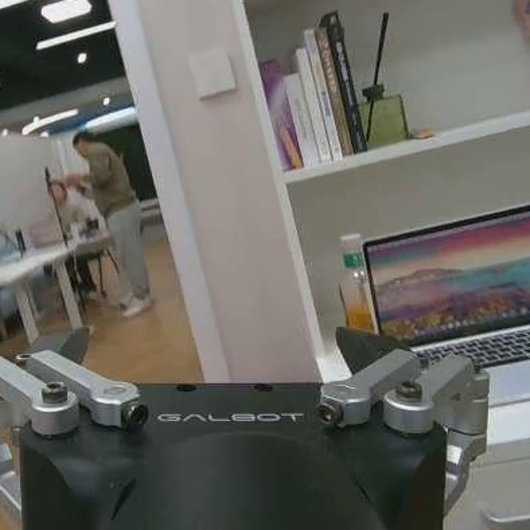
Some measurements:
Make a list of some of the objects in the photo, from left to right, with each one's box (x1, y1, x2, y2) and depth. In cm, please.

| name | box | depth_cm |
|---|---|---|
| book | [260, 59, 304, 171] | 96.1 |
| book | [284, 74, 320, 167] | 96.8 |
| book | [295, 48, 332, 161] | 94.5 |
| book | [304, 30, 343, 160] | 94.2 |
| book | [316, 27, 355, 156] | 93.9 |
| book | [320, 11, 367, 153] | 93.4 |
| green glass diffuser bottle | [359, 12, 410, 149] | 100.6 |

